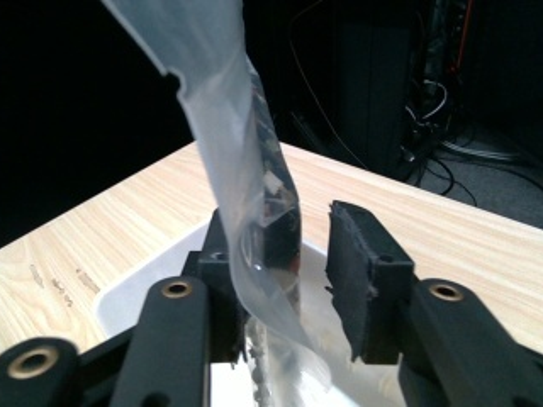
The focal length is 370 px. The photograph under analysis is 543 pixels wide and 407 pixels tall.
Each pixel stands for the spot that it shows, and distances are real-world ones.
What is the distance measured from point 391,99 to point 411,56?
14.6 centimetres

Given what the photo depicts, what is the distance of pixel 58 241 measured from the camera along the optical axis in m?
0.42

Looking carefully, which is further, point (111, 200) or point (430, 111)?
point (430, 111)

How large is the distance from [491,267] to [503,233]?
0.157 ft

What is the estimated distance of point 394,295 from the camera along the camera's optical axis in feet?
0.25

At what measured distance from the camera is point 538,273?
0.31 m

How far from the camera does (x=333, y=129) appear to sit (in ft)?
4.81

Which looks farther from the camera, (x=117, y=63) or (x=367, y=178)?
(x=117, y=63)

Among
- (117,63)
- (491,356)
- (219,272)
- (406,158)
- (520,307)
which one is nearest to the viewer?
(491,356)

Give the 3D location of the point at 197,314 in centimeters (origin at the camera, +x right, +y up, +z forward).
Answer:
(-1.2, -1.9, 6.1)

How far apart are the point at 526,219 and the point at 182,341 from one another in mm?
1515

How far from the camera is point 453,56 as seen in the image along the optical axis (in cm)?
152.4

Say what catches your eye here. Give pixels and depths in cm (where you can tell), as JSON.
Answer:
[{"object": "tray", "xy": [131, 297], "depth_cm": 24.0}, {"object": "bag", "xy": [250, 170]}]

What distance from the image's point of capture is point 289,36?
4.089 feet

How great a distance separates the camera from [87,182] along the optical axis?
0.98 m

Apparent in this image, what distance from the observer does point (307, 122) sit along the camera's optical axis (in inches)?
57.85

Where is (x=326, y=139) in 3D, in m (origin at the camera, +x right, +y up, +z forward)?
(0.221, 0.258, 1.513)

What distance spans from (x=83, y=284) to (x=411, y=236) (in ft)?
1.07
